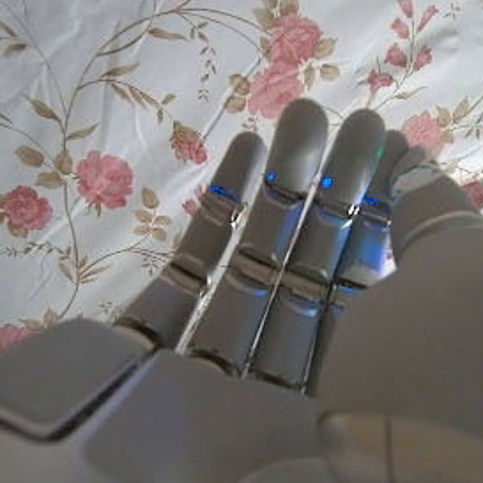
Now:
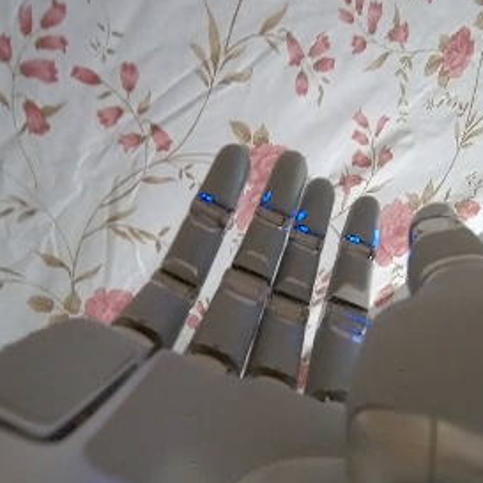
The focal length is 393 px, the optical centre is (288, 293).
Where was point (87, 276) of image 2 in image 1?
[81, 135]
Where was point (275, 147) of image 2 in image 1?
[302, 21]
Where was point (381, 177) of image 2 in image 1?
[414, 82]
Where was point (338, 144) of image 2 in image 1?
[375, 32]
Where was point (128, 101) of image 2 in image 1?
out of view
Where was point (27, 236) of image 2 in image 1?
[15, 74]
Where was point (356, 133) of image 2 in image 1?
[397, 22]
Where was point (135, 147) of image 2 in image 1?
out of view
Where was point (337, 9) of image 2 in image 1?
out of view
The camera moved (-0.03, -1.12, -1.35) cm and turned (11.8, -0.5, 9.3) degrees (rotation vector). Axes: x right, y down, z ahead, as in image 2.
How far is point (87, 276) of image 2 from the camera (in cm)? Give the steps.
Match in image 1: (81, 135)
Lens distortion: small, but non-square pixels can throw off triangulation
Depth ≈ 42.9 cm
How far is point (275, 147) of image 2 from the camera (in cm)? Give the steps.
Match in image 1: (302, 21)
Lens distortion: small, but non-square pixels can throw off triangulation
Depth ≈ 44.6 cm
